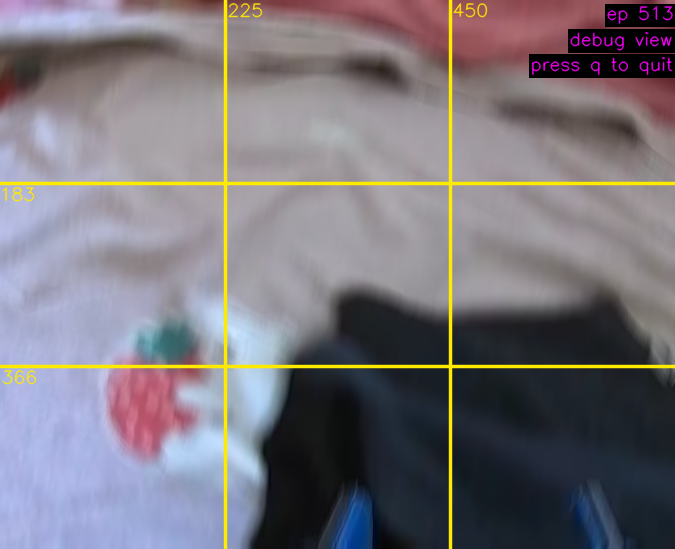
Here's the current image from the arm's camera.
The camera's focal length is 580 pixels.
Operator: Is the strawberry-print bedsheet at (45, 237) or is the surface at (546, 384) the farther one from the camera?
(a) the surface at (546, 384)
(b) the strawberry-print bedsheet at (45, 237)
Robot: (b)
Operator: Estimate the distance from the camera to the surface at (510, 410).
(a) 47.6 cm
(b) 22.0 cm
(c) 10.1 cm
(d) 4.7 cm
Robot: (b)
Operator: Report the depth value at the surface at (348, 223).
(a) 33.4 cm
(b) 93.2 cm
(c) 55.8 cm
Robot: (a)
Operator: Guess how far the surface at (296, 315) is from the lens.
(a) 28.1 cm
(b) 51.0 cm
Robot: (a)
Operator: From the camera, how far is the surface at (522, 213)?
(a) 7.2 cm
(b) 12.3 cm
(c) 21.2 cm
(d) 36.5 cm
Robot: (d)
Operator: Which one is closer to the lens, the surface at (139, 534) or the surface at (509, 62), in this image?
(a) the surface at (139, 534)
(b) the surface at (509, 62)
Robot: (a)
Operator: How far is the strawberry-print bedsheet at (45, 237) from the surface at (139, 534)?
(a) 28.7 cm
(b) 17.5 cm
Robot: (b)
